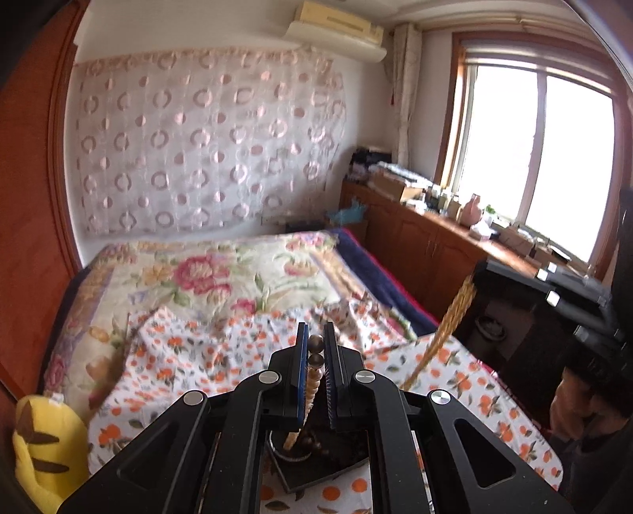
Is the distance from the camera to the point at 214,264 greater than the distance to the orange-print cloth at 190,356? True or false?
True.

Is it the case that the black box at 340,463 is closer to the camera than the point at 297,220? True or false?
True.

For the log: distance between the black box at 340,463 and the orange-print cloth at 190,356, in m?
~0.538 meters.

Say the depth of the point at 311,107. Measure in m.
~1.689 meters.

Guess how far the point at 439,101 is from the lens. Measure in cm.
~146.6 centimeters.

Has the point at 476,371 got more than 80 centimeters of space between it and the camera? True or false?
False.

